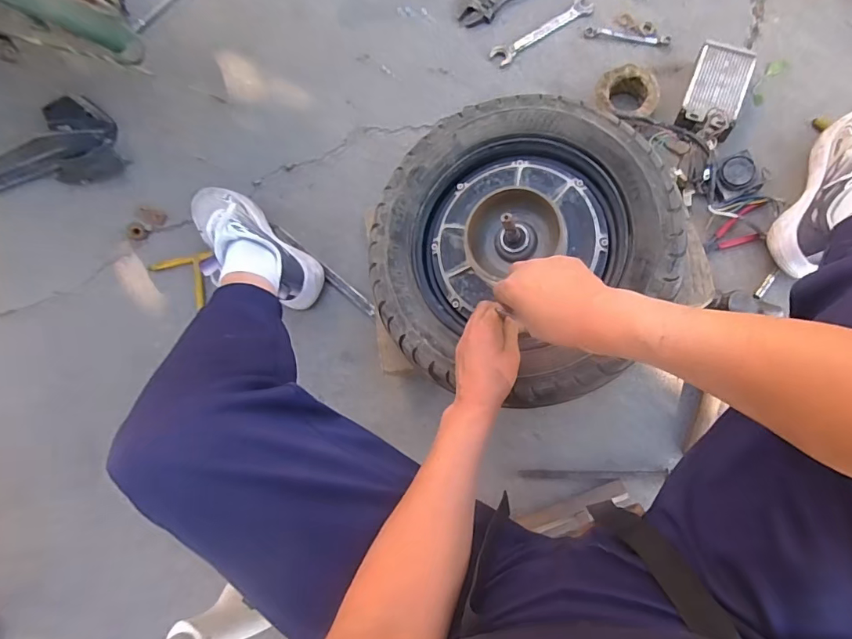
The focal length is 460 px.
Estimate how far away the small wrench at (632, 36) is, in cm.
75.5
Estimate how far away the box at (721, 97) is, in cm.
70.2
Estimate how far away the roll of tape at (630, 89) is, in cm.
73.4
